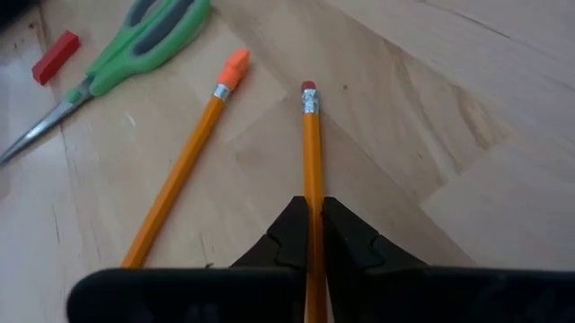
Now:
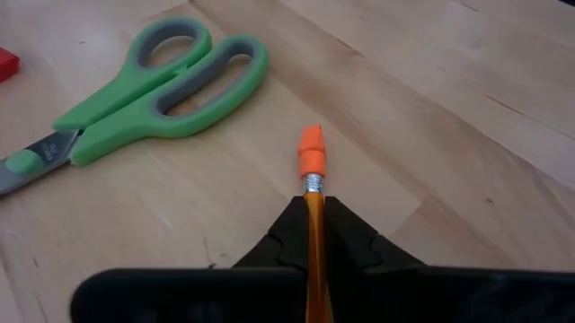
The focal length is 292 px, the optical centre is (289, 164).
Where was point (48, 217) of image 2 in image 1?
[81, 144]
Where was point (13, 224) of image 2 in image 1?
[69, 148]
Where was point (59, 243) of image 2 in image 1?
[84, 156]
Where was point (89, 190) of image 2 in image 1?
[98, 130]
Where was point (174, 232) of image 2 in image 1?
[129, 148]
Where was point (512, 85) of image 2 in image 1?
[374, 19]
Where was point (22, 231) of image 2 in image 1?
[72, 151]
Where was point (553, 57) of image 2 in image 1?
out of view
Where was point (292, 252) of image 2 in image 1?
on the gripper
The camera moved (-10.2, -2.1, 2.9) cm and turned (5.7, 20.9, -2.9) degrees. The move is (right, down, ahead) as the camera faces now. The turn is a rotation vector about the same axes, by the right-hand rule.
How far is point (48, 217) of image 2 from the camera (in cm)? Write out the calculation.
In image 1: (81, 144)
Lens distortion: small
Without the rotation = (81, 144) rotated by (-5.7, -20.9, 2.9) degrees = (-146, 152)
Shift in x = -146 - 48 = -194 px
Pixels from centre = -146 - 289 = -435 px
Depth = (focal length · move right - pixels from centre · move ahead) / shift = (292 · (-10.2) - (-435) · 2.9) / (-194) = (-2978.4 - (-1261.5)) / (-194) = -1716.9 / (-194) = 8.8 cm
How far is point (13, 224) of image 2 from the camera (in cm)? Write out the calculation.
In image 1: (69, 148)
Lens distortion: small
Without the rotation = (69, 148) rotated by (-5.7, -20.9, 2.9) degrees = (-174, 156)
Shift in x = -174 - 13 = -187 px
Pixels from centre = -174 - 289 = -463 px
Depth = (focal length · move right - pixels from centre · move ahead) / shift = (292 · (-10.2) - (-463) · 2.9) / (-187) = (-2978.4 - (-1342.7)) / (-187) = -1635.7 / (-187) = 8.7 cm
